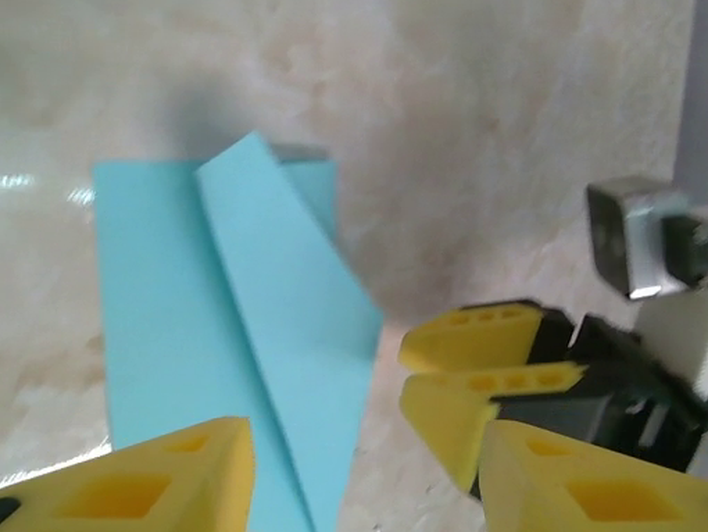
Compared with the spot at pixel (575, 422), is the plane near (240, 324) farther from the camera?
Yes.

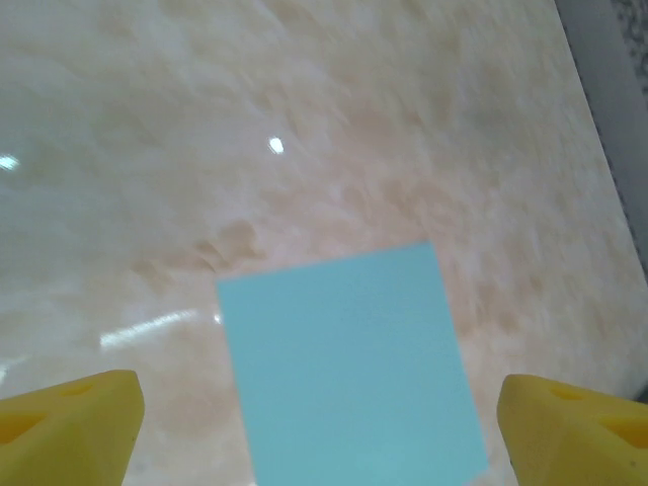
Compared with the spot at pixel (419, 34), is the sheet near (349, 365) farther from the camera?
No.

